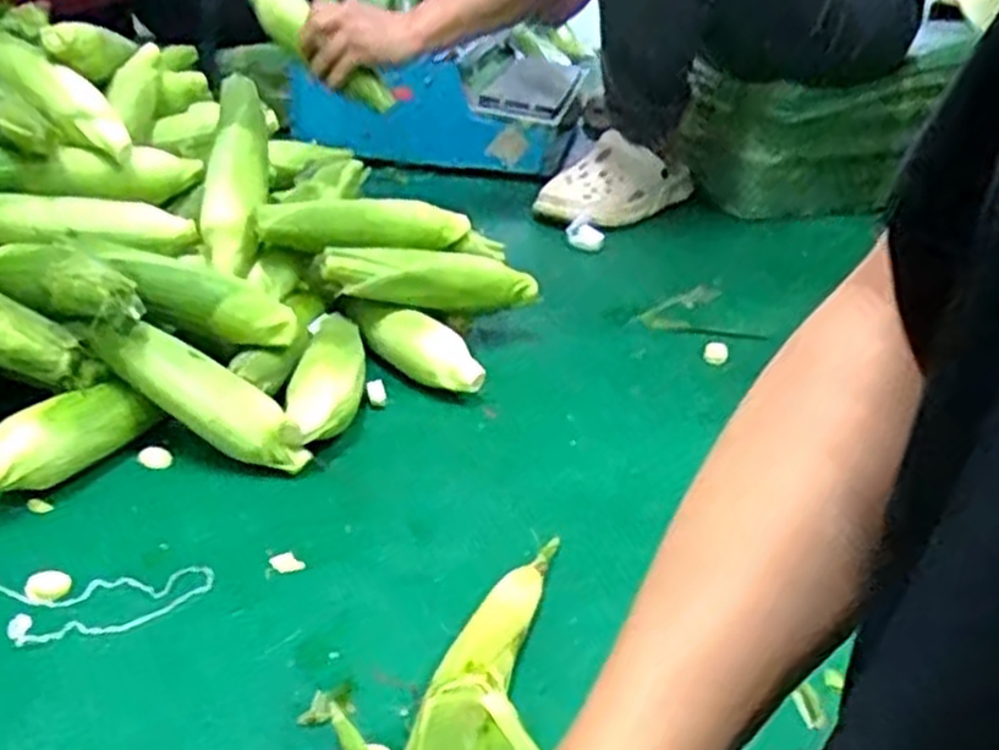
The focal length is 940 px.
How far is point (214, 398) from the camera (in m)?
0.74
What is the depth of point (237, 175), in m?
0.89
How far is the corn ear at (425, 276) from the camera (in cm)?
94.5
